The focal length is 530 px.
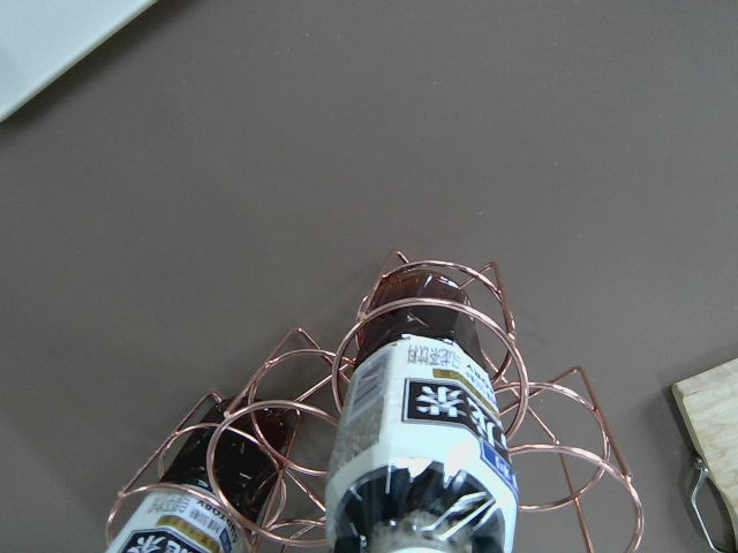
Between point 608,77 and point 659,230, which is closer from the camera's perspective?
point 608,77

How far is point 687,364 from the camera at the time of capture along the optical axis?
0.36 metres

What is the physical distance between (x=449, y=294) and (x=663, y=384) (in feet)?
0.66

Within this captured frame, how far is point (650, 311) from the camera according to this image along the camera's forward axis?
1.152 feet

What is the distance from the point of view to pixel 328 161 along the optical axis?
1.088 ft

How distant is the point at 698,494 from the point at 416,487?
0.35m

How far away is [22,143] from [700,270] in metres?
0.44

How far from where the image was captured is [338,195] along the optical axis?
0.34 meters

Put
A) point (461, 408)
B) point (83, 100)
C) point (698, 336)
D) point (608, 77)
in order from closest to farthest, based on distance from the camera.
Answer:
1. point (461, 408)
2. point (608, 77)
3. point (83, 100)
4. point (698, 336)

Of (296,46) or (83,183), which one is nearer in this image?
(296,46)

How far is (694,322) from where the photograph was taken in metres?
0.35

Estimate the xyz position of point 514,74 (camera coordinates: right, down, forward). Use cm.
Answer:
(8.4, -11.7, 31.0)

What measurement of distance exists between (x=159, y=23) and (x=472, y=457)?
29.5 centimetres

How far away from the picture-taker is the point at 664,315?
351 mm

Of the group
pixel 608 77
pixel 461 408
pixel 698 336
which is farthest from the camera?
pixel 698 336

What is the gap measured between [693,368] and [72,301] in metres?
0.43

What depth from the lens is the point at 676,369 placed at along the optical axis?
36.3 cm

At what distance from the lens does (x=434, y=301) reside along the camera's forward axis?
0.818ft

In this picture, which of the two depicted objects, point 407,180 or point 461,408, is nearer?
point 461,408

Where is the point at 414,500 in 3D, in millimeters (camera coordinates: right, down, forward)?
(13, 65, 154)

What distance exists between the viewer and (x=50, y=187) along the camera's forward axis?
0.35 m

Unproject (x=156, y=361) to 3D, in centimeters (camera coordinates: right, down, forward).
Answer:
(-15.4, 6.2, 38.4)

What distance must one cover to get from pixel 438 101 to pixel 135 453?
341mm
